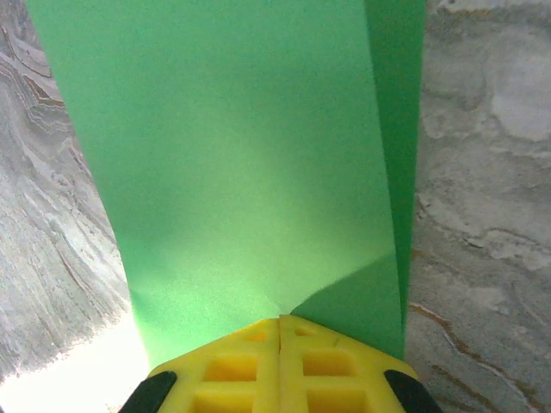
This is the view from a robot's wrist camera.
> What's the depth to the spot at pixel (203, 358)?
Around 6.9 cm
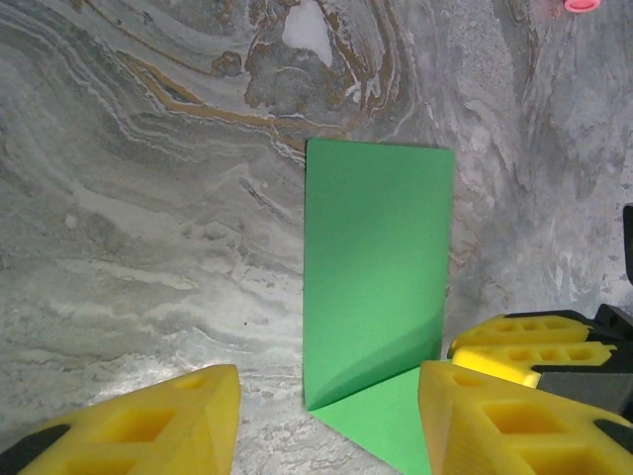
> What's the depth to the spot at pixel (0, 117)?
Around 7.5 cm
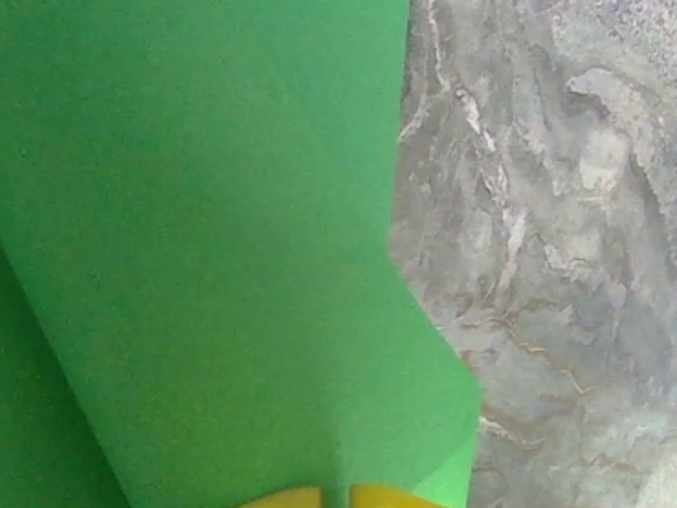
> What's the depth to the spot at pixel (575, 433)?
Around 19.5 cm
